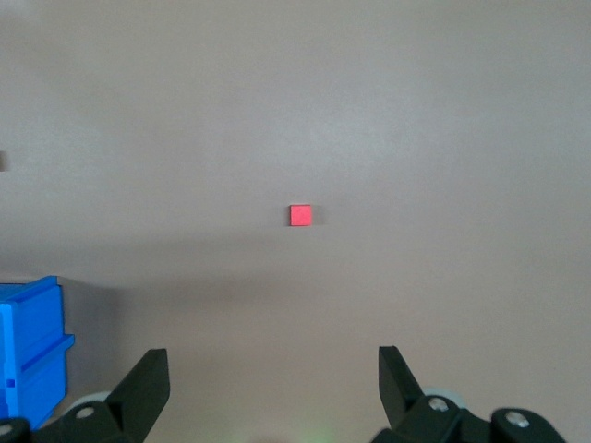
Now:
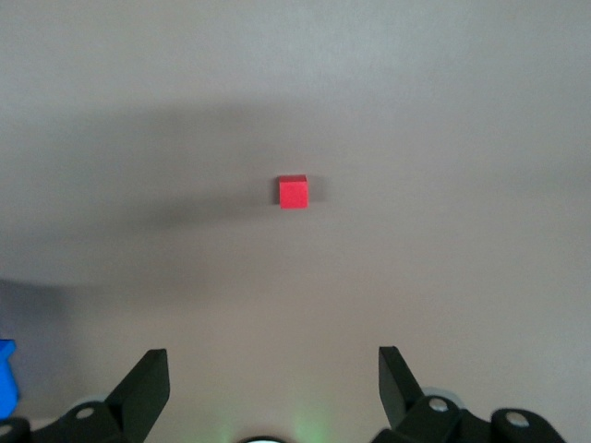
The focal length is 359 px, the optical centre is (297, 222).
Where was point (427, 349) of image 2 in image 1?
[411, 357]
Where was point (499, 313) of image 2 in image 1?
[468, 324]
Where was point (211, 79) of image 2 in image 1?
[249, 139]
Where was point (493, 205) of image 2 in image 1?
[450, 230]
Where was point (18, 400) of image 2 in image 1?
[65, 393]
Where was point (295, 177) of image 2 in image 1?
[303, 205]
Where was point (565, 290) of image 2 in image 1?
[520, 304]
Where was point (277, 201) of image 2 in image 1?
[288, 221]
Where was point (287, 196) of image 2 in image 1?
[297, 216]
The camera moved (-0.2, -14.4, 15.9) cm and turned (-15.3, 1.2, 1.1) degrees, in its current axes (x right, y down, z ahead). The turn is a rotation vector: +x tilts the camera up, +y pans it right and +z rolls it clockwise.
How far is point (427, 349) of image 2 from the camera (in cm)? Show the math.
Match in image 1: (411, 357)
Lens distortion: small
Corrected for the turn = (411, 357) rotated by (15.3, -1.2, -1.1) degrees = (398, 253)
Shift in y = 253 − 349 = -96 px
Pixels from centre = 253 − 222 = 31 px
Depth = (focal length × move down − pixels from centre × move ahead) ÷ shift = (359 × (-14.4) − 31 × 15.9) ÷ (-96) = (-5169.6 − 492.9) ÷ (-96) = -5662.5 ÷ (-96) = 59.0 cm
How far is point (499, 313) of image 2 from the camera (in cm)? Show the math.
Match in image 1: (468, 324)
Lens distortion: small
Corrected for the turn = (468, 324) rotated by (15.3, -1.2, -1.1) degrees = (454, 222)
Shift in y = 222 − 313 = -91 px
Pixels from centre = 222 − 222 = 0 px
Depth = (focal length × move down − pixels from centre × move ahead) ÷ shift = (359 × (-14.4) − 0 × 15.9) ÷ (-91) = (-5169.6 − 0) ÷ (-91) = -5169.6 ÷ (-91) = 56.8 cm
